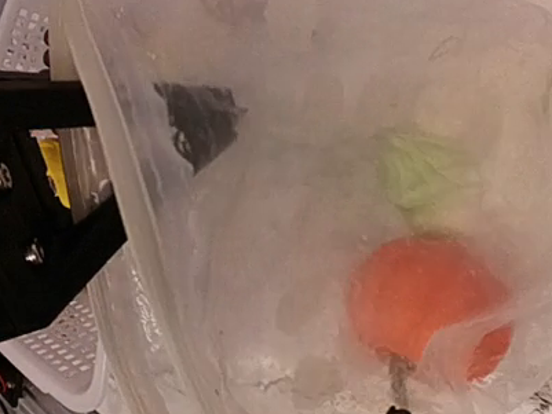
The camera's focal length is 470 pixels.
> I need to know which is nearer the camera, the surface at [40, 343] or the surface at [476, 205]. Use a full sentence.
Of the surface at [40, 343] and the surface at [476, 205], the one in front from the camera's view is the surface at [476, 205].
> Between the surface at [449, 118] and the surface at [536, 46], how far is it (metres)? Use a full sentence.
From the surface at [536, 46] to the surface at [449, 118] it is 0.076m.
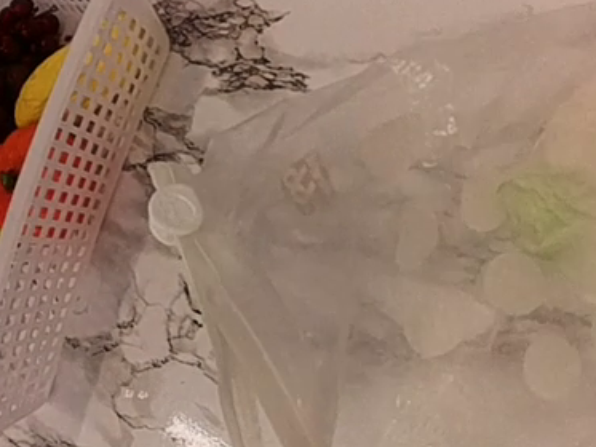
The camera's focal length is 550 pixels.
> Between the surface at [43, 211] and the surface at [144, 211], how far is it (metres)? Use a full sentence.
From the surface at [144, 211] to the surface at [43, 211] it is 0.079m.
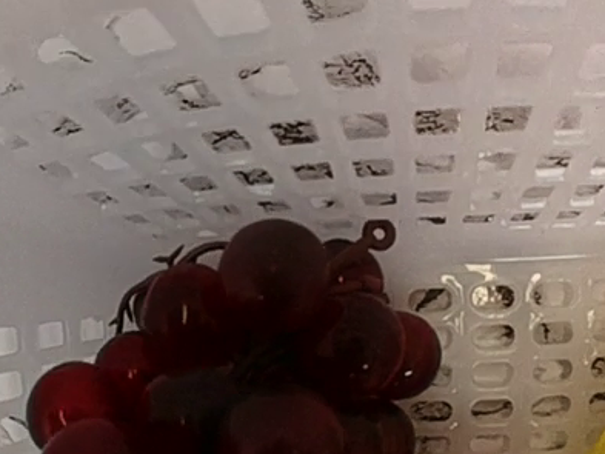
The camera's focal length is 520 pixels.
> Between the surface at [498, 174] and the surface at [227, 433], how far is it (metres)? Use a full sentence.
From the surface at [227, 433] to the surface at [498, 174] it is 0.062m.
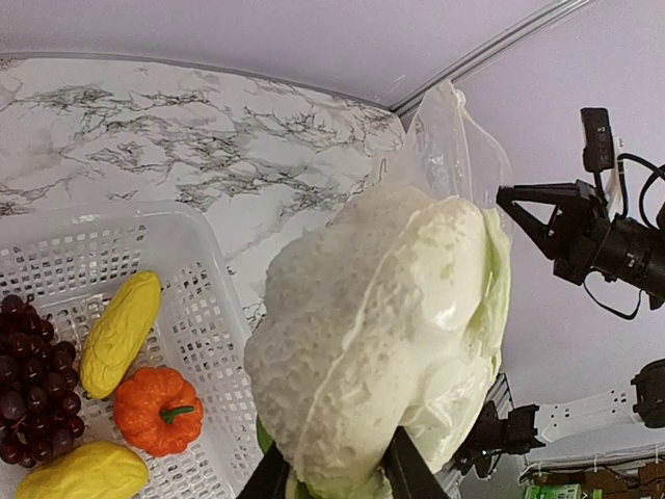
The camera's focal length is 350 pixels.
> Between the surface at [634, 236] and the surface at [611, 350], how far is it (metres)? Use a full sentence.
From the surface at [611, 350] to the surface at [634, 236] it is 0.550m.
